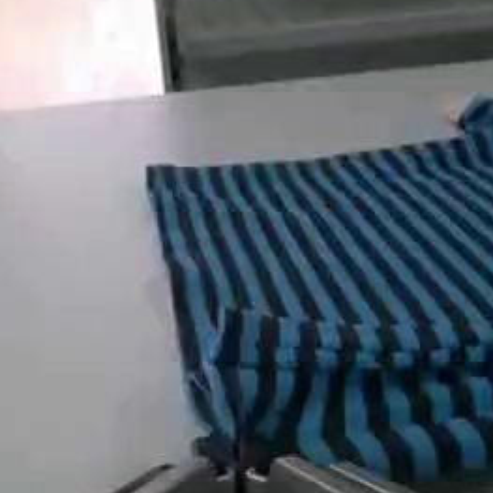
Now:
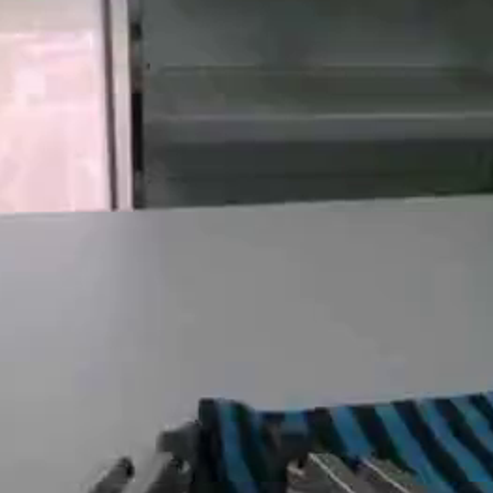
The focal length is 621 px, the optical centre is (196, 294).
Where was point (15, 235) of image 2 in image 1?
[67, 114]
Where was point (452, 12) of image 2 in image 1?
out of view
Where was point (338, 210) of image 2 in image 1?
[282, 86]
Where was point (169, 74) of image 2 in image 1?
out of view
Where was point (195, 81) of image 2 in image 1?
out of view
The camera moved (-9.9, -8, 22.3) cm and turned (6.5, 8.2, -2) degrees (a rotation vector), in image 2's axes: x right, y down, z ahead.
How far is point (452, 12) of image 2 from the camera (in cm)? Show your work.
Match in image 1: out of view, so can't triangulate
Depth: about 130.7 cm
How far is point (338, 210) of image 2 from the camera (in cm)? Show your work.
Match in image 1: (282, 86)
Lens distortion: small
Corrected for the turn = (282, 86) rotated by (-6.5, -8.2, 2) degrees = (197, 165)
Disparity in x = 197 - 338 = -141 px
Pixels from centre = 197 - 196 = 1 px
Depth = (focal length * move right - pixels from centre * move ahead) / disparity = (621 * (-9.9) - 1 * 22.3) / (-141) = (-6147.9 - 22.3) / (-141) = -6170.2 / (-141) = 43.8 cm
